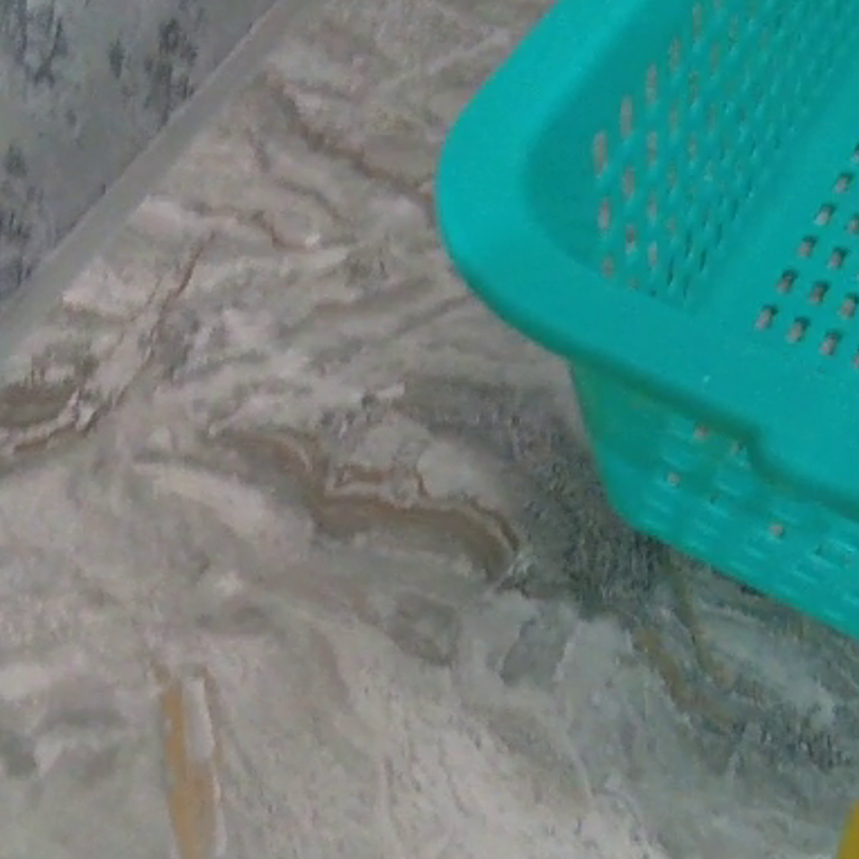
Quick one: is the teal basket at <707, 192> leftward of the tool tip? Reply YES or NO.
NO

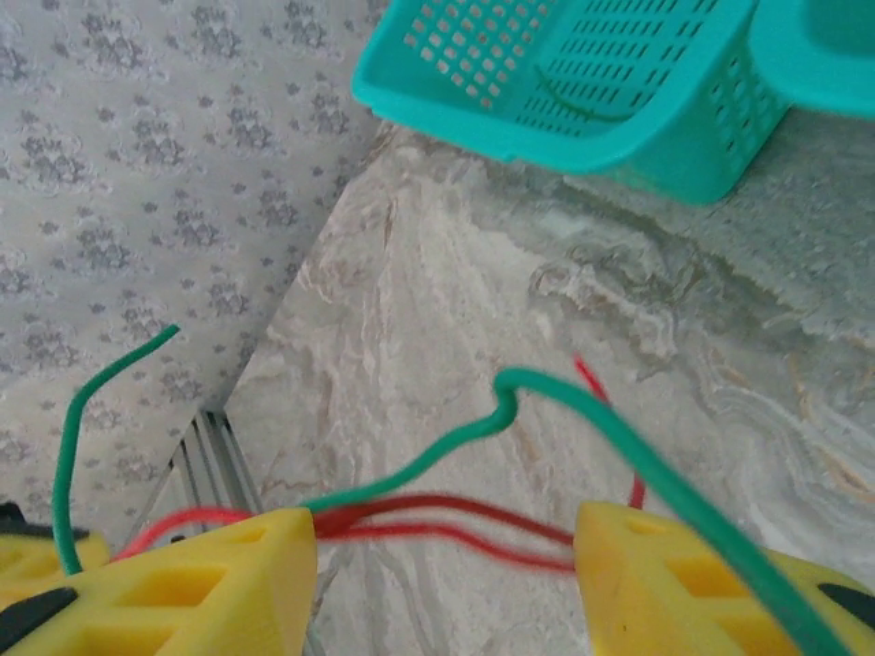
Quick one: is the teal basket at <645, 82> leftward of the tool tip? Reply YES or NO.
NO

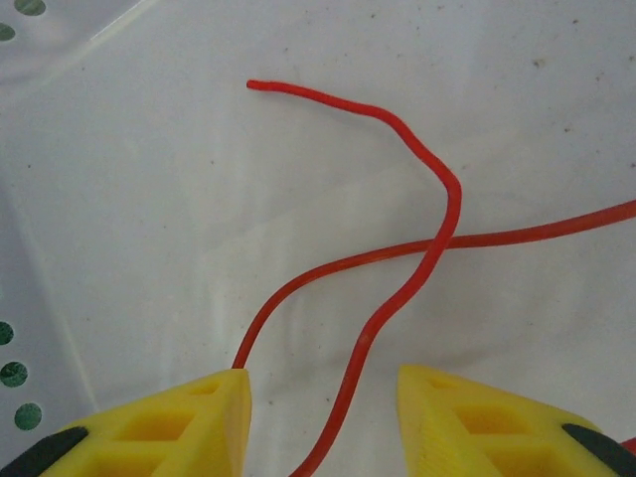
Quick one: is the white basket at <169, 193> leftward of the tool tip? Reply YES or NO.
YES

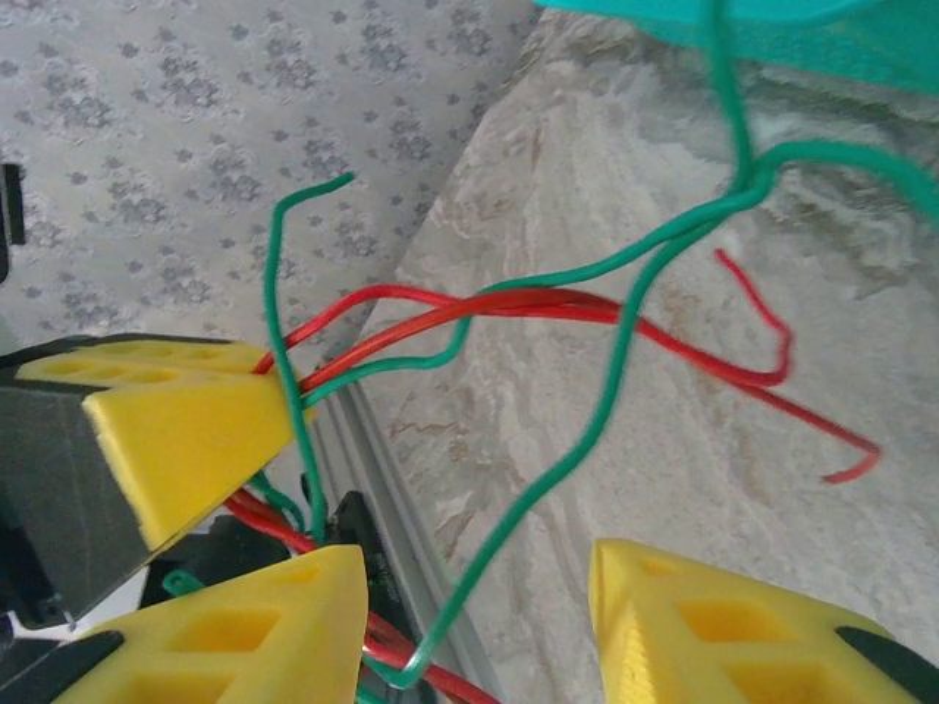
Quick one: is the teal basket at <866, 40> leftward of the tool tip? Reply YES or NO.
NO

